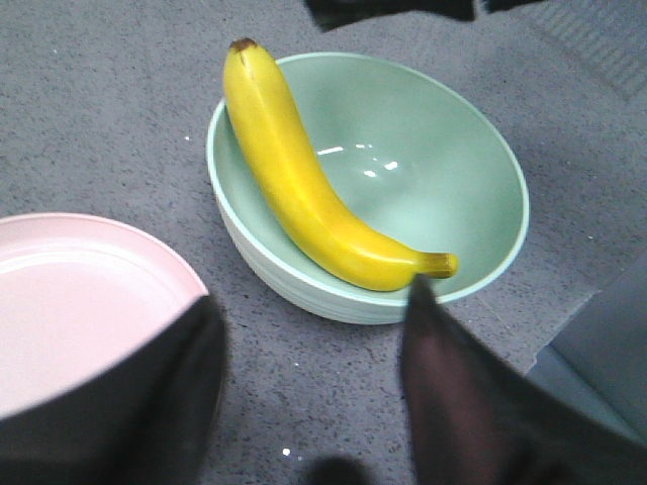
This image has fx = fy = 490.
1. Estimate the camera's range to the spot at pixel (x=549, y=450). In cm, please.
6.5 centimetres
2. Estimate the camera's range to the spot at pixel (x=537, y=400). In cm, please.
7.9 centimetres
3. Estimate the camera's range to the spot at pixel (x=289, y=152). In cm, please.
29.7 centimetres
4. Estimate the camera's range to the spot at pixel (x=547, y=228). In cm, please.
42.9 centimetres
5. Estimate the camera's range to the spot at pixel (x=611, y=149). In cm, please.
51.4 centimetres
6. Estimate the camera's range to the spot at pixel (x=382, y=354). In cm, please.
32.9 centimetres
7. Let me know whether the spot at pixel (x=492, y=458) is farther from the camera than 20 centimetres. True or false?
false
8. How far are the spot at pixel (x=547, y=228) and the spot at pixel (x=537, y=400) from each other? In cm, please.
38.4 centimetres
